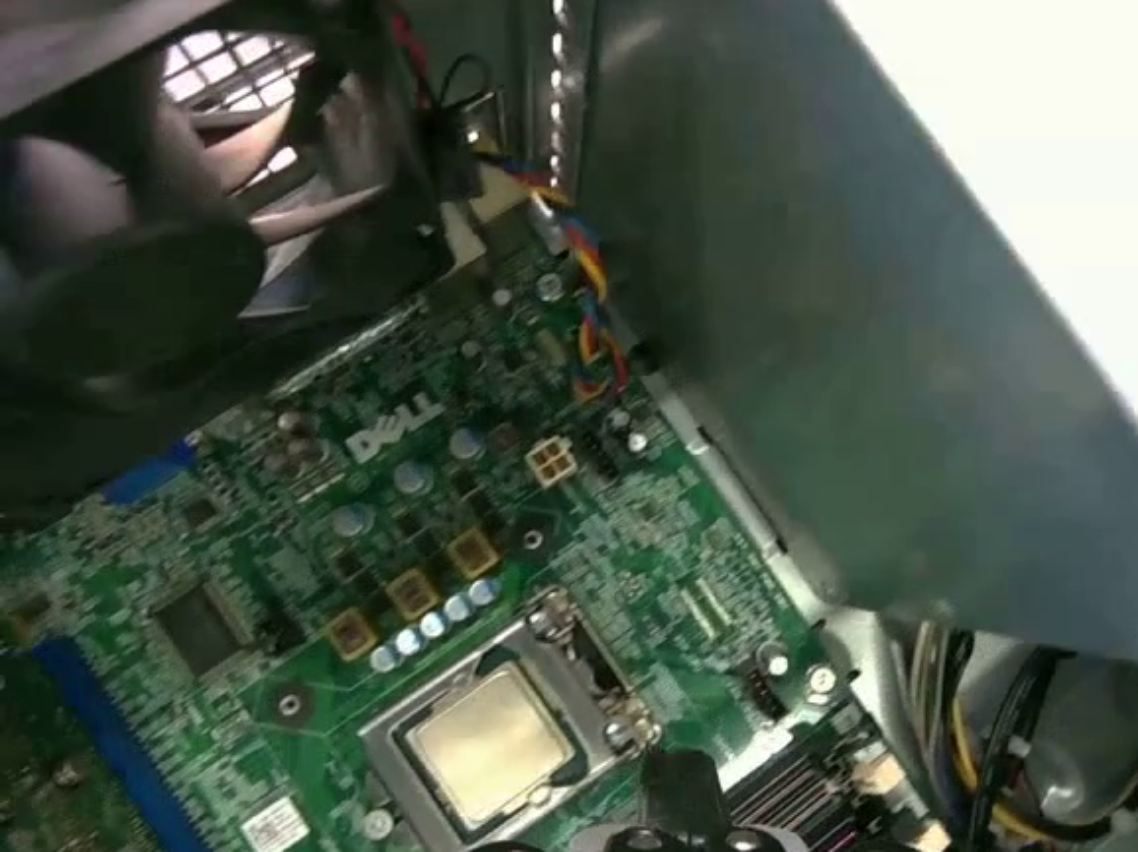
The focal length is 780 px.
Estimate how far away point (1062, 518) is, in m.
0.102
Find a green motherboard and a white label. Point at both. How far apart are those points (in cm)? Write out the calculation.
Green motherboard: at (396, 632), depth ≈ 20.3 cm
White label: at (278, 827), depth ≈ 19.8 cm
Offset across the image ≈ 5.7 cm
Depth offset = 20.3 - 19.8 = 0.5 cm
Straight-line distance = √(offset across the image² + depth offset²) = √(5.7² + 0.5²) = 5.7 cm
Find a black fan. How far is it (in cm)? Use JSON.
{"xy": [154, 305], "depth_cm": 11.3}
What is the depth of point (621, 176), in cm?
16.7
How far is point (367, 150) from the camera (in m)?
0.136
